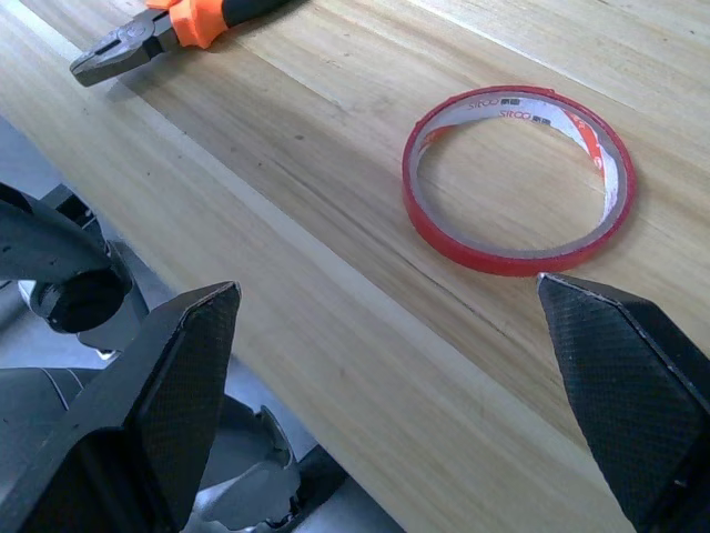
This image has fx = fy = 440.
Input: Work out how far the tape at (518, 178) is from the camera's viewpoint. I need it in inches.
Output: Depth: 7.1 in.
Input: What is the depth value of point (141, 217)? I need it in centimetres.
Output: Depth: 19.3 cm.
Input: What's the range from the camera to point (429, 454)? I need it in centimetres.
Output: It's about 14.1 cm away.
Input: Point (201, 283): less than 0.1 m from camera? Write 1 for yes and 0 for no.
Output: 0
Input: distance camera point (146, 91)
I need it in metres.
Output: It's about 0.229 m away.
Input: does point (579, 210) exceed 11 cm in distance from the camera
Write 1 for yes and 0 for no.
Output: 1
